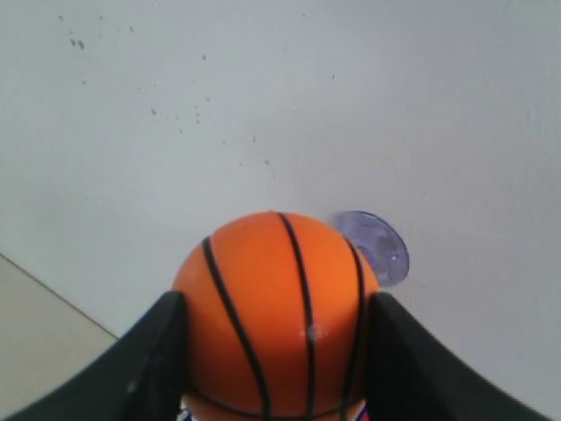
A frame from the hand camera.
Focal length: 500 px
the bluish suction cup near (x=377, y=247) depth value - 22.8 cm
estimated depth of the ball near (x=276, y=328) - 10.0 cm
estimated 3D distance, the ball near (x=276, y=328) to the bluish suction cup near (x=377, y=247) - 13.6 cm
